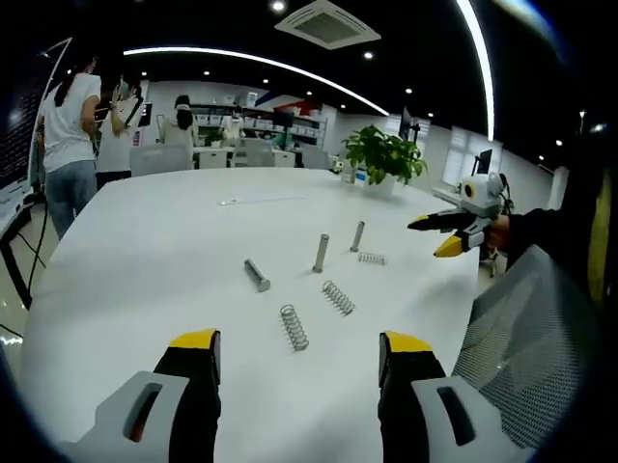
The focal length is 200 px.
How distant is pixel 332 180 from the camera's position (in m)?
1.11

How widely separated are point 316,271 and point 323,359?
14.7cm

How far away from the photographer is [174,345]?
7.5 centimetres

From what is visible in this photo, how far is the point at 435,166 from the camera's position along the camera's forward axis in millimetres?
4534

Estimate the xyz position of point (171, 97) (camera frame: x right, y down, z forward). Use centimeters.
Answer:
(-351.3, -373.5, 351.6)

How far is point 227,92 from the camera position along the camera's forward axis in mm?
4379

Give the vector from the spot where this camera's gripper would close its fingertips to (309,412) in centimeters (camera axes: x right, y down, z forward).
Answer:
(0.0, 8.1, 0.5)

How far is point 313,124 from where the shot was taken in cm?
608.8

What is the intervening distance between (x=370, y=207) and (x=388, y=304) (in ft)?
1.66

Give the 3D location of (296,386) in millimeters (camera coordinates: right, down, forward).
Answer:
(-7, 127, 143)

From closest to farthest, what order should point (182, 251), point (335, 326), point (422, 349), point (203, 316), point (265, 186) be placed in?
1. point (422, 349)
2. point (203, 316)
3. point (335, 326)
4. point (182, 251)
5. point (265, 186)

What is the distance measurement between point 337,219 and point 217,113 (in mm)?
5881

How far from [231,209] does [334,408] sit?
18.42 inches

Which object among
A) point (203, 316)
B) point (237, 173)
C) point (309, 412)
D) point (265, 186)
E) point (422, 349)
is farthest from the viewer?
point (237, 173)

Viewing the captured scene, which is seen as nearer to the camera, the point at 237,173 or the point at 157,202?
the point at 157,202

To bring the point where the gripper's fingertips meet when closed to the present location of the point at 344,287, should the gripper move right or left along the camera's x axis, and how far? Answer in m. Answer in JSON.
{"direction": "right", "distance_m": 0.052}

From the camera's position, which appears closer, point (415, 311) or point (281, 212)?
point (415, 311)

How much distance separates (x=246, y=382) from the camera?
13.7cm

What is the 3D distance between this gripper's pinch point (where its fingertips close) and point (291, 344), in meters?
0.08

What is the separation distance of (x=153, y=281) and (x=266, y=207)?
1.185ft

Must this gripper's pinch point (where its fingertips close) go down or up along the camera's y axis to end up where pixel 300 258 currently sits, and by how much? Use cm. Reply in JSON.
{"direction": "up", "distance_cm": 2.8}

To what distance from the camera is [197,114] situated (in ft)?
13.88

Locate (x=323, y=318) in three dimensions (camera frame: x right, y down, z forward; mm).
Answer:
(22, 92, 223)

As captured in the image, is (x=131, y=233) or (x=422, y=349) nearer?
(x=422, y=349)

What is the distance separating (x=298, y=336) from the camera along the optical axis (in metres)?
0.20

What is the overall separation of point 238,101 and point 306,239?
619.7 cm

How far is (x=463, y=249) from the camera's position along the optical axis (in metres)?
0.23
